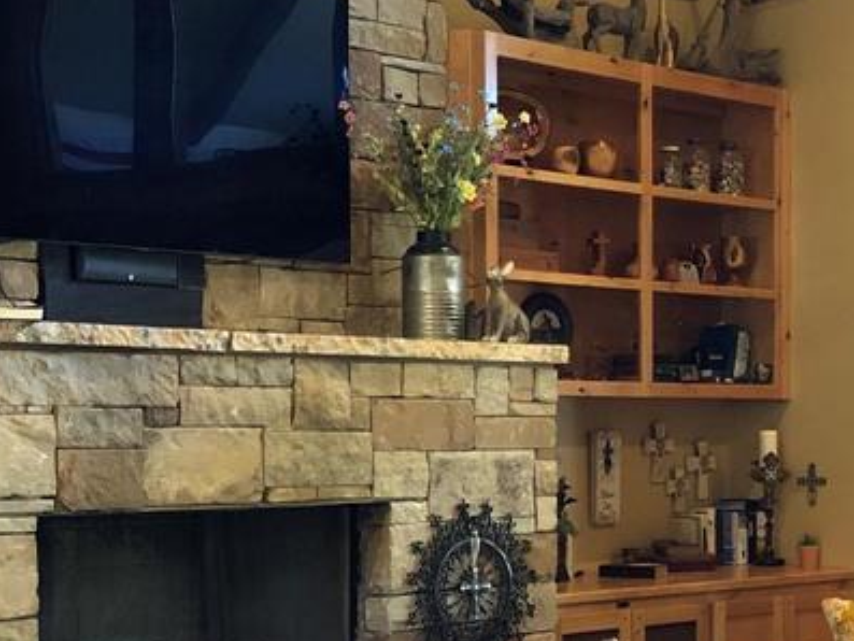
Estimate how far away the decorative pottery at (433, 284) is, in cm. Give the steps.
Opposite edges: (433, 229), (433, 340)
Real size ≈ 32.5 cm
Size in the image = 340 - 229 = 111 px
Focal length ≈ 1730 px
Distance from the camera = focal length × real size / size in the image = 1730 × 32.5 / 111 = 506.5 cm
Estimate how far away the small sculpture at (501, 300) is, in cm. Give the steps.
Opposite edges: (505, 262), (504, 343)
Real size ≈ 24.1 cm
Size in the image = √((505 - 504)² + (343 - 262)²) = 81 px
Distance from the camera = focal length × real size / size in the image = 1730 × 24.1 / 81 = 514.7 cm
